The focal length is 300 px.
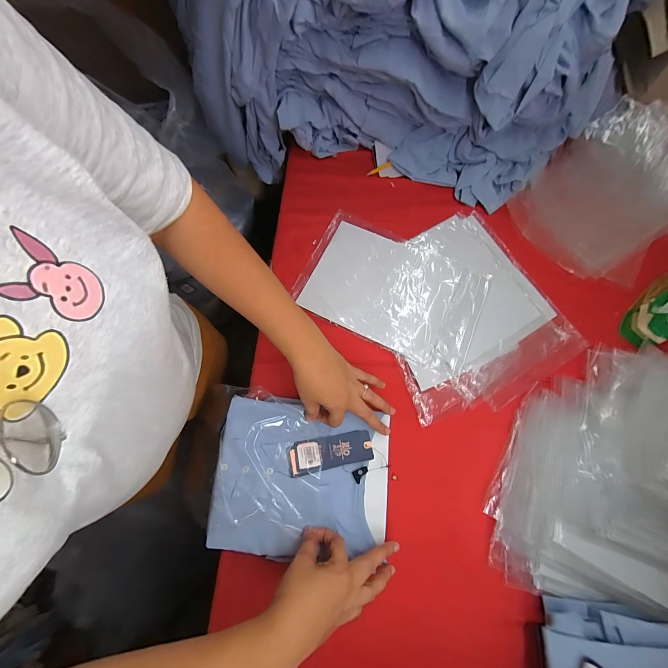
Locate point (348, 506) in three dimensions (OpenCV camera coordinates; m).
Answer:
(0.023, 0.260, 0.457)

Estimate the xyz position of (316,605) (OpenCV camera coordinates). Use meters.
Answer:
(-0.020, 0.300, 0.336)

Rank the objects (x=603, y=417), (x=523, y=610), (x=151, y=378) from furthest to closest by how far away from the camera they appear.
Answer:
(x=603, y=417)
(x=523, y=610)
(x=151, y=378)

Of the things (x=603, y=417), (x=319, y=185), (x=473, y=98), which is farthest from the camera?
(x=319, y=185)

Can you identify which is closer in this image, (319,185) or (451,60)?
(451,60)

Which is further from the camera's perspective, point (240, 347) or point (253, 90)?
point (240, 347)

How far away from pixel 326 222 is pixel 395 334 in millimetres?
269

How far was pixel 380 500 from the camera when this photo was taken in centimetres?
45.5

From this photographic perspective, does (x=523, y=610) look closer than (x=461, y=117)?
Yes

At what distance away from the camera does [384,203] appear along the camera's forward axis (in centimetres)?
63.5

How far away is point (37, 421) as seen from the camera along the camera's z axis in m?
0.195

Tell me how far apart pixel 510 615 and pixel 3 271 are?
686mm

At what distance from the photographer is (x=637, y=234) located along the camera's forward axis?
611mm

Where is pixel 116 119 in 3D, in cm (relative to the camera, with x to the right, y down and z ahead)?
(-17.4, -17.1, 24.2)

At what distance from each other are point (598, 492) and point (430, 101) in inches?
28.06

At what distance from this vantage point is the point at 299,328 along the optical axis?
1.265ft

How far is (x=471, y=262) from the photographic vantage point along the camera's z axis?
593 mm

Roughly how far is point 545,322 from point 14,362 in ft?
2.302

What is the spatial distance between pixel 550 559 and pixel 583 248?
0.561 meters

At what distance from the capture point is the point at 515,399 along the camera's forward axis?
520 mm

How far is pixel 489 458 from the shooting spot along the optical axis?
492 mm

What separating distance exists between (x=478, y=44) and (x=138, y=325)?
617 mm

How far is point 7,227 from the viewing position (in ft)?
0.538
